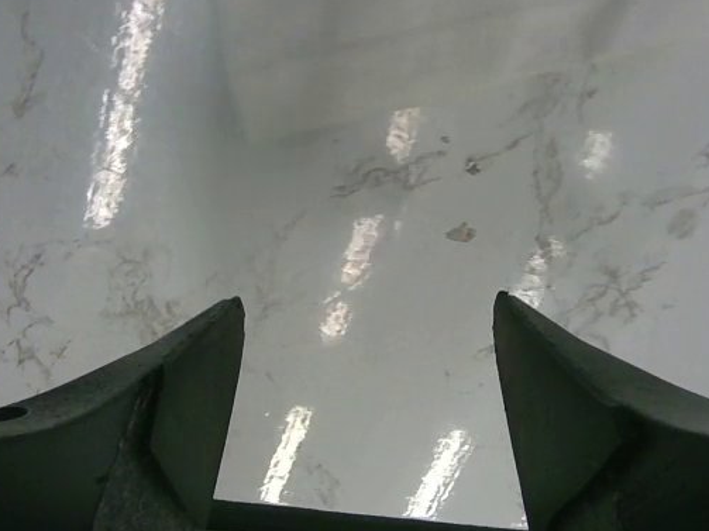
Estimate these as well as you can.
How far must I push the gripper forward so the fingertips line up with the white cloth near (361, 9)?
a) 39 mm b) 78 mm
b)
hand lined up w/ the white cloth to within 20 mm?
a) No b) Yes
a)
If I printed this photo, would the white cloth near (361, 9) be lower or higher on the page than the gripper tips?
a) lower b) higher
b)
